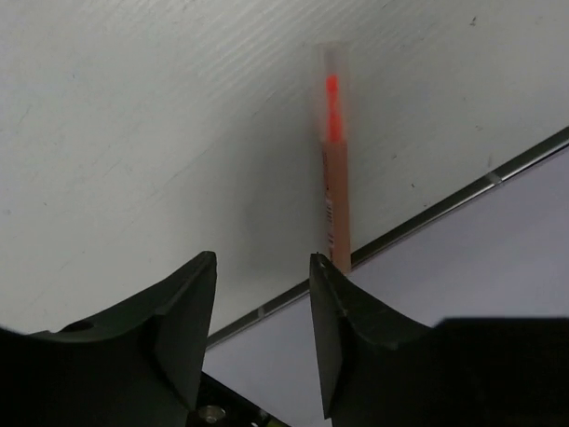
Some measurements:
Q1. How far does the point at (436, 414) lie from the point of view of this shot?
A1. About 1.6 inches.

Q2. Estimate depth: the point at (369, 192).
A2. About 7.1 inches.

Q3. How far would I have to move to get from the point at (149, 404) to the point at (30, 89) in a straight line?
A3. About 5.5 inches.

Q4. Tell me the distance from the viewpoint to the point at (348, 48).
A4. About 5.7 inches.

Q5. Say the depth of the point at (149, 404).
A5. About 3.0 inches.

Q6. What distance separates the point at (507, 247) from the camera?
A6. About 7.9 inches.

